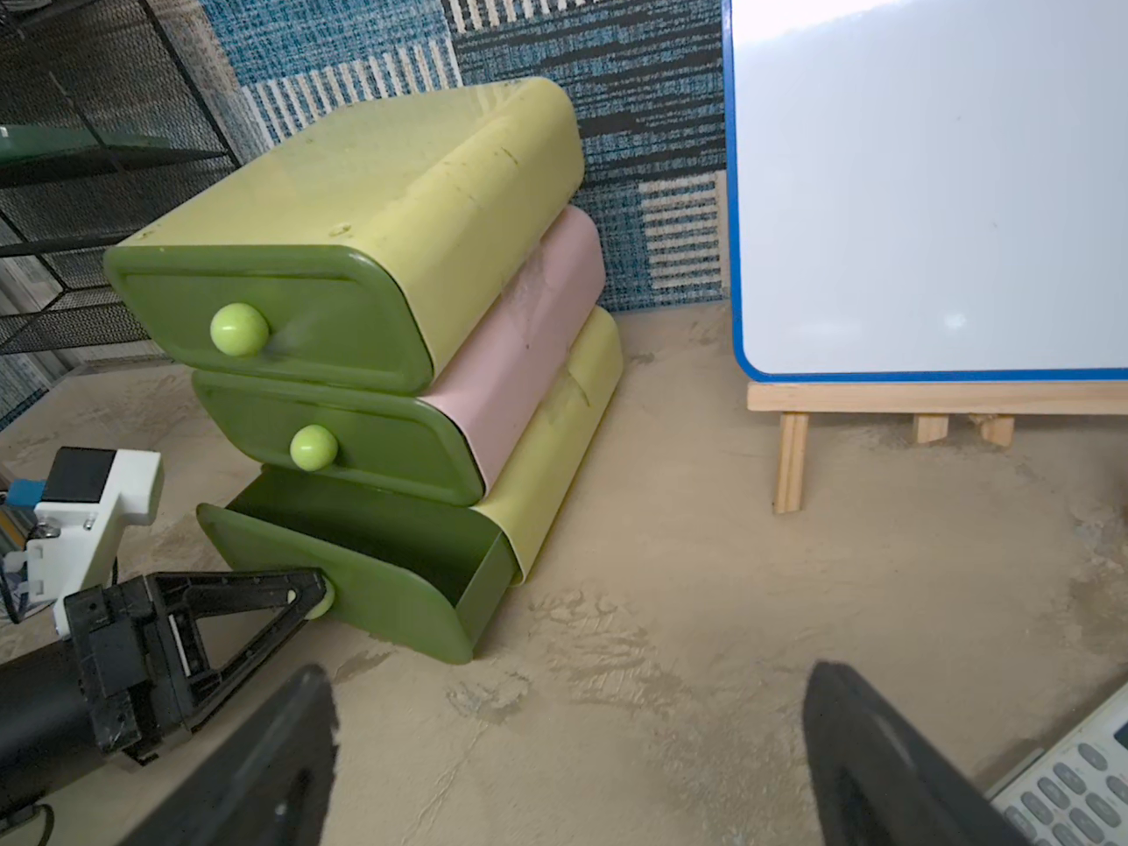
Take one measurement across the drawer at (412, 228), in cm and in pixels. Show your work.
Real span ≈ 25.7 cm
Edge pixels: (192, 365), (576, 127)
Span in pixels = √((576 − 192)² + (365 − 127)²) = 452 px
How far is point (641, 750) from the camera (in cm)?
28.8
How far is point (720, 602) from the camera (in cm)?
33.6
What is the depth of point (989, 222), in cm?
28.9
